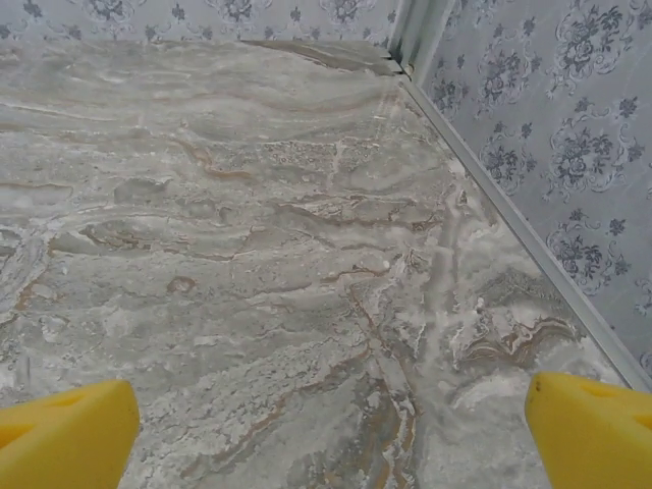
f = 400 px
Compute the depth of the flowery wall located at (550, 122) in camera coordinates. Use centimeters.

About 33.2cm

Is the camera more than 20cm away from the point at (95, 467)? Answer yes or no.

No

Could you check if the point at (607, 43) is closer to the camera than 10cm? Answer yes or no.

No

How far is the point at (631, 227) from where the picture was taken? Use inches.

About 11.2in

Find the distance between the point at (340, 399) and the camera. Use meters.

About 0.199m

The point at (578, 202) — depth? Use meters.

About 0.320m

